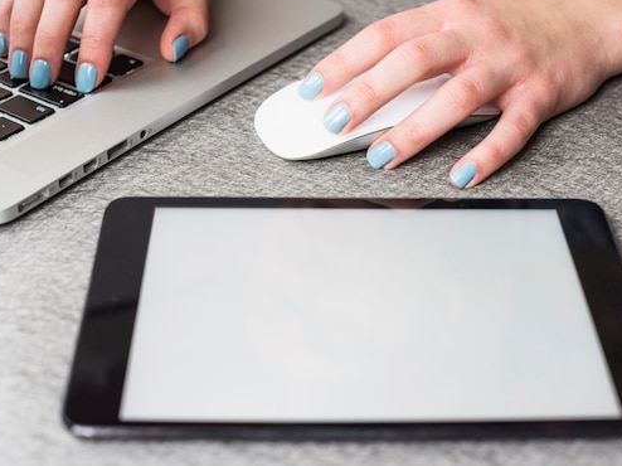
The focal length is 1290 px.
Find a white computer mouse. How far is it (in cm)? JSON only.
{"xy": [312, 135], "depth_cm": 54.0}
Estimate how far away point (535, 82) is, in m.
0.56
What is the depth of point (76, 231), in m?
0.51
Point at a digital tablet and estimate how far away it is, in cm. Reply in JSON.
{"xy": [360, 324], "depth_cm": 45.8}
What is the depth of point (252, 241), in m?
0.49
